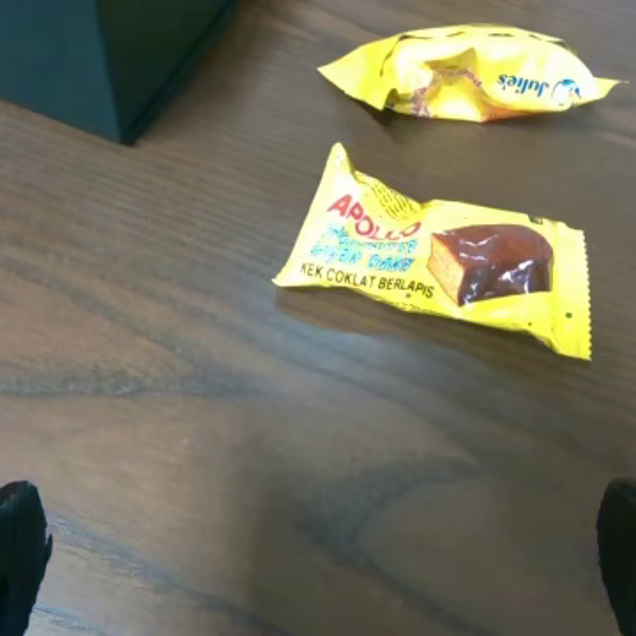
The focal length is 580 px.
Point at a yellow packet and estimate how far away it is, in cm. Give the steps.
Position in the image: (472, 264)
Edges: (308, 214), (586, 282)
Size in pixels = sqrt((586 - 308)**2 + (282 - 214)**2) = 286 px
Actual size ~ 10.2 cm
Depth = focal length * actual size / size in pixels = 580 * 10.2 / 286 = 20.7 cm
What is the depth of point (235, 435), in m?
0.18
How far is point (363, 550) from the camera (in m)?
0.17
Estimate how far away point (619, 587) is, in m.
0.09
